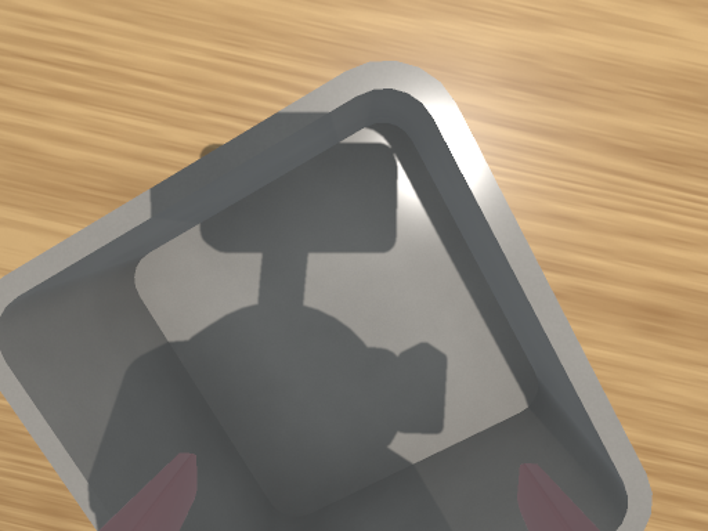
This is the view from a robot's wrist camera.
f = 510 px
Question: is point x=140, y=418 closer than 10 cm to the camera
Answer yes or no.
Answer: No.

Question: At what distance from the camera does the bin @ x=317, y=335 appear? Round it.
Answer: 22 cm.

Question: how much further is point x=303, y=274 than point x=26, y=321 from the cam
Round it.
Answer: 6 cm.

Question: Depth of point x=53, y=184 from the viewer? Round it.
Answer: 22 cm.

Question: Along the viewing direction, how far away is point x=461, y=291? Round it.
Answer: 22 cm.

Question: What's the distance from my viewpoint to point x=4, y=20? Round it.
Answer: 21 cm.

